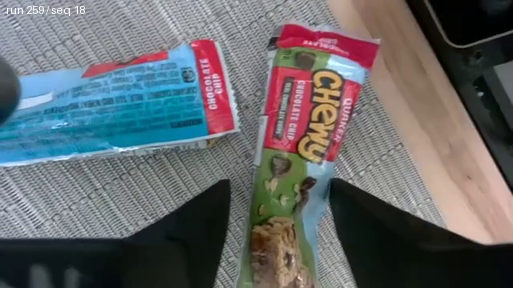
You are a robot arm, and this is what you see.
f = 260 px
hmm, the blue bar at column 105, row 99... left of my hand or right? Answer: left
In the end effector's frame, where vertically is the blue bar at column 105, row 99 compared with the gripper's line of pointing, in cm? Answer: 3.9 up
